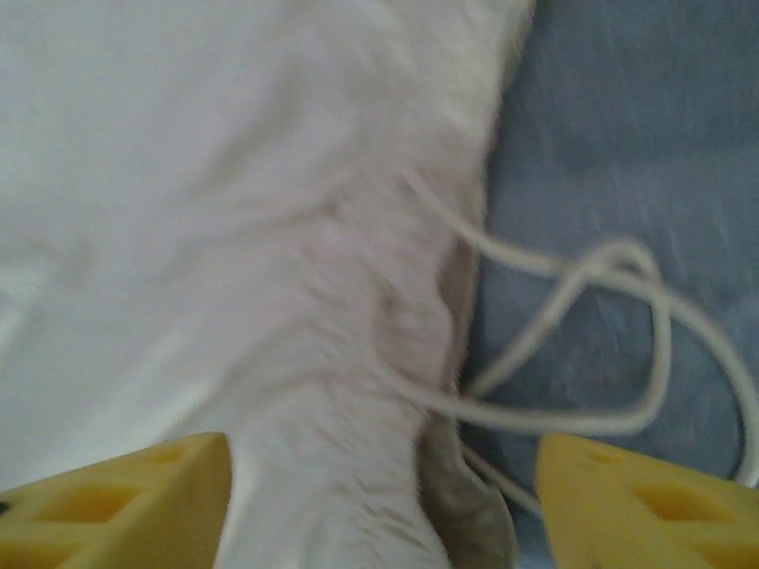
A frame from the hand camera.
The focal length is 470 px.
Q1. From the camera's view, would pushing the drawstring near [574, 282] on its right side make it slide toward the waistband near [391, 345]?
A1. yes

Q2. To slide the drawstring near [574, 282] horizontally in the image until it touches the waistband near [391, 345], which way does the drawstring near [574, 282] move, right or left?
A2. left

